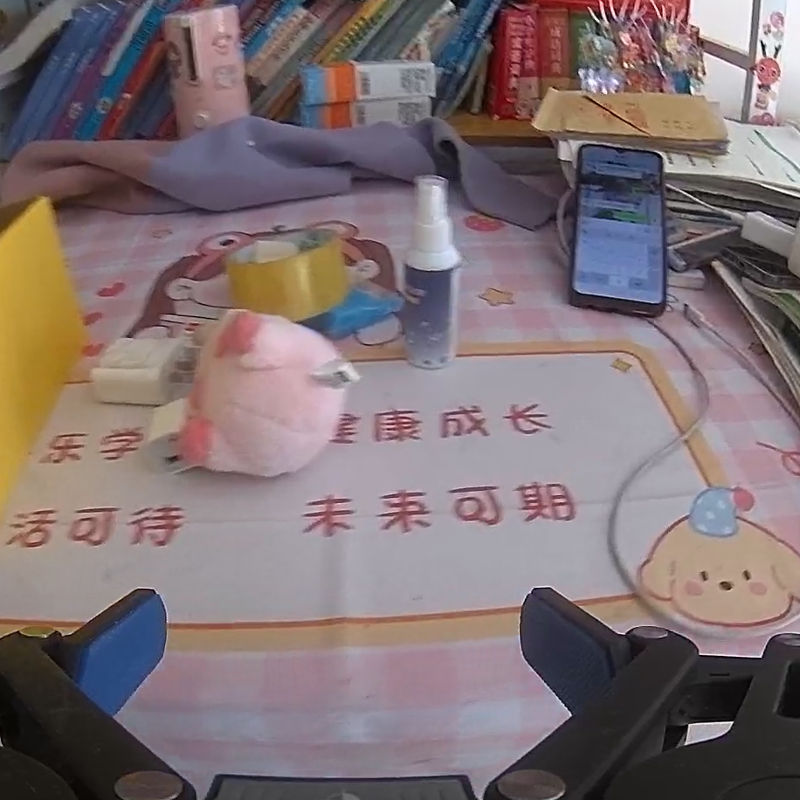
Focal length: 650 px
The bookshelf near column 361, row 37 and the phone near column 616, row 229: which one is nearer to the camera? The phone
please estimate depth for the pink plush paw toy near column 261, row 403 29.8 centimeters
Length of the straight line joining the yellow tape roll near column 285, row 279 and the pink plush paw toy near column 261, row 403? 13.3 centimeters
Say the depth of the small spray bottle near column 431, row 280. 35.5 centimeters
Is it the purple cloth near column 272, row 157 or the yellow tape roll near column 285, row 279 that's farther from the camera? The purple cloth
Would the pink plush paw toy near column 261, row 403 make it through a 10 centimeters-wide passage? Yes
